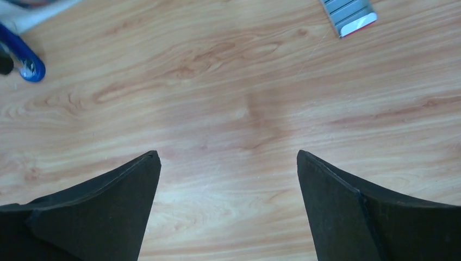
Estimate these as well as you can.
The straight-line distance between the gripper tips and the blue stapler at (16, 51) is 13.8 inches.
